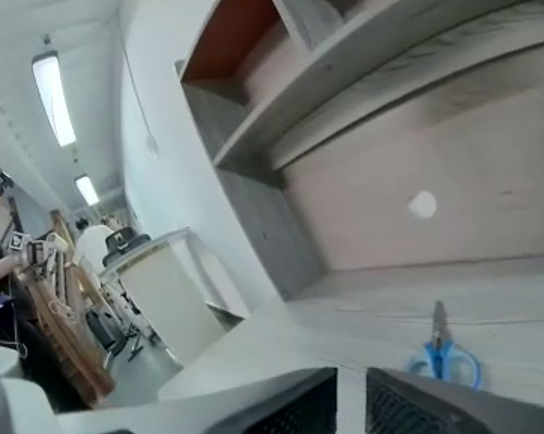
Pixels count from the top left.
As far as I can tell, pixel 179,161 is 98.4 cm from the camera.
Of pixel 329,389 and pixel 290,251, the shallower in depth is pixel 329,389.
Seen from the camera, pixel 305,382 lies at a depth of 7.7 cm.
The distance of pixel 329,389 from pixel 290,251 is about 39.9 cm.
